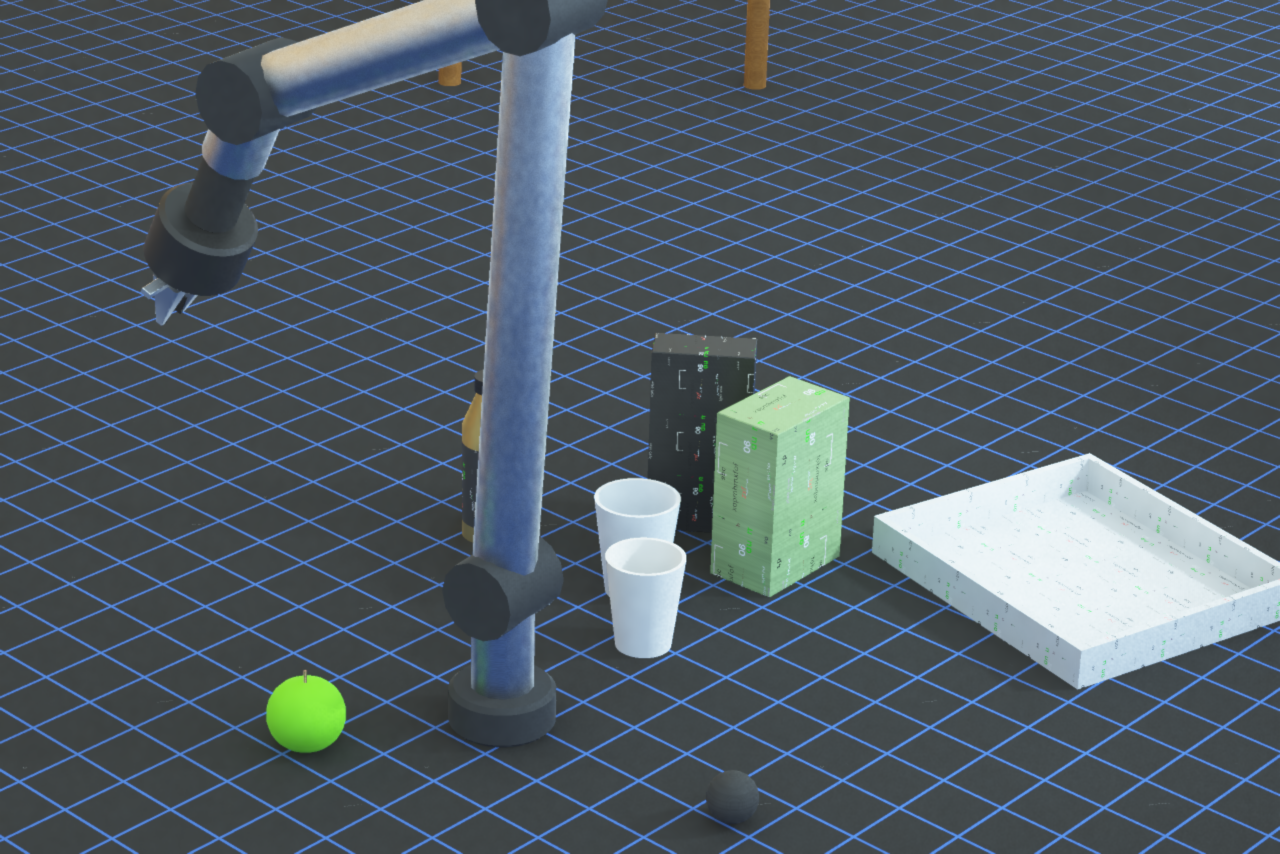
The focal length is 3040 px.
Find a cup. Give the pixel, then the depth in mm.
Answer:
(644, 594), 2459 mm

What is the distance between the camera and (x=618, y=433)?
2877 mm

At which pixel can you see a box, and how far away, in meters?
(691,414), 2.649 meters

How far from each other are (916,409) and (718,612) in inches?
18.17

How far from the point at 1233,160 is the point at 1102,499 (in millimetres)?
954

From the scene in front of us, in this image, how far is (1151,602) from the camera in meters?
2.597

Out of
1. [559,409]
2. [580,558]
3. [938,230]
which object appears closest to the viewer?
[580,558]

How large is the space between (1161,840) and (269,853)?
0.662m

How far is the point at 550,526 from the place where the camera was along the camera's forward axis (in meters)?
2.700

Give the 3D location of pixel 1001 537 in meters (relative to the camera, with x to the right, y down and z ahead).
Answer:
(0.321, 0.098, 2.699)

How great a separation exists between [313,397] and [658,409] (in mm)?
434

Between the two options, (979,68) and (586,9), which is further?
(979,68)

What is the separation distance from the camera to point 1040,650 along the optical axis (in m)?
2.497

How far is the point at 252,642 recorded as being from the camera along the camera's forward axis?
2.499 meters

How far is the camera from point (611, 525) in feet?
8.337

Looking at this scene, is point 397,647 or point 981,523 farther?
point 981,523

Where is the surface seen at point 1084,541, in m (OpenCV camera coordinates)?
(0.394, 0.102, 2.696)

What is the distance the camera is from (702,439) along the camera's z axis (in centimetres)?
265.9

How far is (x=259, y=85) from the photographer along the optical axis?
2240 millimetres
